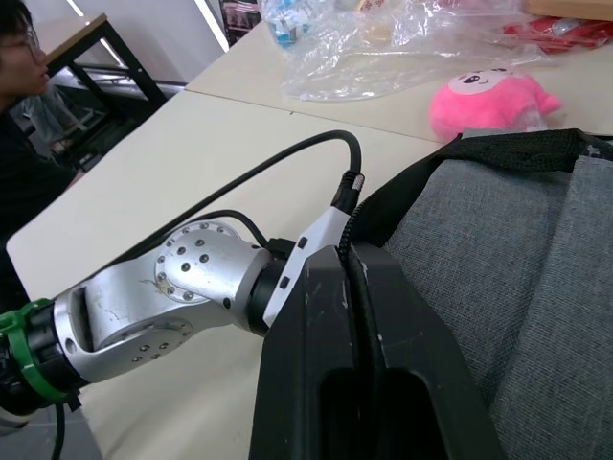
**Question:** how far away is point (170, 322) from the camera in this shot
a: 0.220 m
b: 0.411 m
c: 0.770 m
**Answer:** a

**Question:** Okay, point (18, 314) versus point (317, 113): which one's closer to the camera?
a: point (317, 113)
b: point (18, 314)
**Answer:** b

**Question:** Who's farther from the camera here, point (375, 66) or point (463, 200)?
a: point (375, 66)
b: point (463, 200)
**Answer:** a

